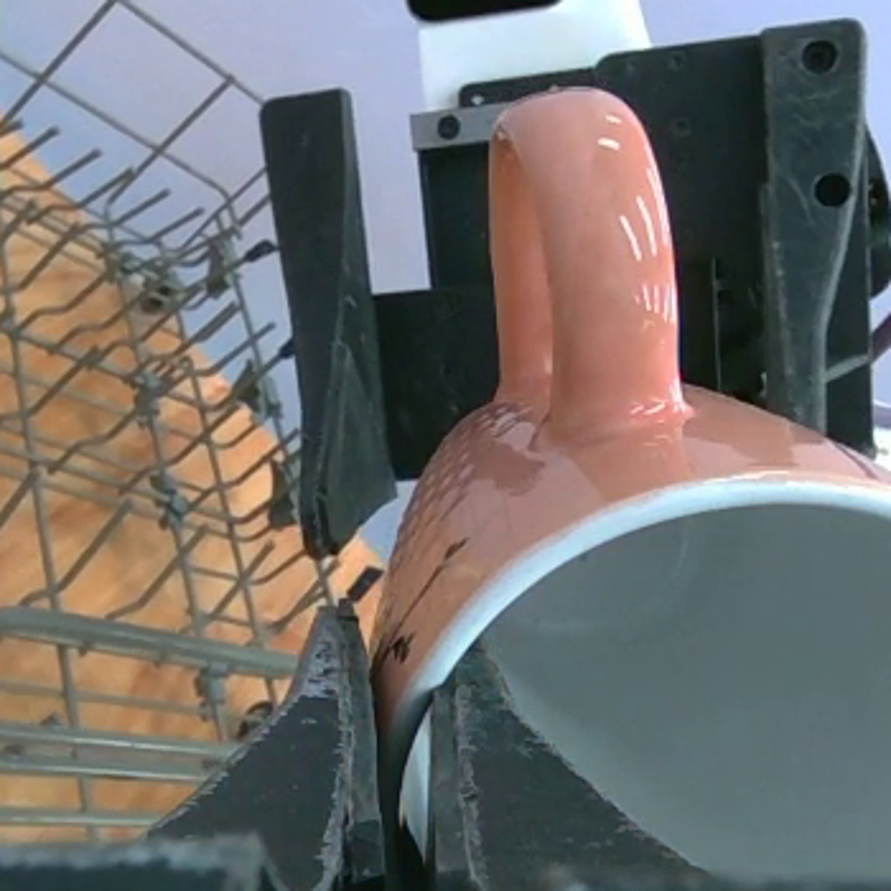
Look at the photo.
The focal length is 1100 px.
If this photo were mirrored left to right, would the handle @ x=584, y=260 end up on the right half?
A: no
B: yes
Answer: A
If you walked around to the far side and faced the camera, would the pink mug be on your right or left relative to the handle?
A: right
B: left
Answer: B
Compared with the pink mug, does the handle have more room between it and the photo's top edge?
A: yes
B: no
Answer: B
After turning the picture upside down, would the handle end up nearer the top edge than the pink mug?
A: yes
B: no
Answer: B
